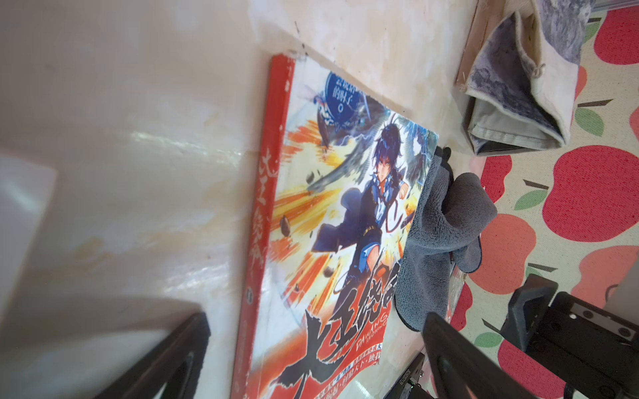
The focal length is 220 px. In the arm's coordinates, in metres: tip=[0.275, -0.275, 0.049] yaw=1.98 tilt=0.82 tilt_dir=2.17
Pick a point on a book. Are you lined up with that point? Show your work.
Book: pixel (344, 161)
Where the gripper would land if lowered vertically: (286, 297)
Error right in the image ≈ 0.041 m
Error up in the image ≈ 0.056 m
Image right, in the arm's axes = (cos(yaw), sin(yaw)) = (cos(1.98), sin(1.98)) = (-0.398, 0.917)
Image up, in the arm's axes = (-sin(yaw), cos(yaw)) = (-0.917, -0.398)
Move = error right · image right + error up · image up = 0.041 · (-0.398, 0.917) + 0.056 · (-0.917, -0.398) = (-0.068, 0.015) m
New position = tip + move = (0.275, -0.275) + (-0.068, 0.015) = (0.207, -0.260) m
Length of the move = √((-0.068)² + 0.015²) = 0.070 m
Lined up (within 0.02 m)? 0.070 ≥ 0.02, so no
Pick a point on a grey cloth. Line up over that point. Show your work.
Grey cloth: pixel (456, 211)
Where the gripper would land if lowered vertically: (286, 297)
Error right in the image ≈ 0.210 m
Error up in the image ≈ -0.015 m, ignoring height (the point only appears above the landing spot because of the viewpoint)
Image right, in the arm's axes = (cos(yaw), sin(yaw)) = (cos(1.98), sin(1.98)) = (-0.398, 0.917)
Image up, in the arm's axes = (-sin(yaw), cos(yaw)) = (-0.917, -0.398)
Move = error right · image right + error up · image up = 0.210 · (-0.398, 0.917) + (-0.015) · (-0.917, -0.398) = (-0.070, 0.199) m
New position = tip + move = (0.275, -0.275) + (-0.070, 0.199) = (0.205, -0.076) m
Length of the move = √((-0.070)² + 0.199²) = 0.211 m
Already lined up (within 0.02 m)? 0.211 ≥ 0.02, so no
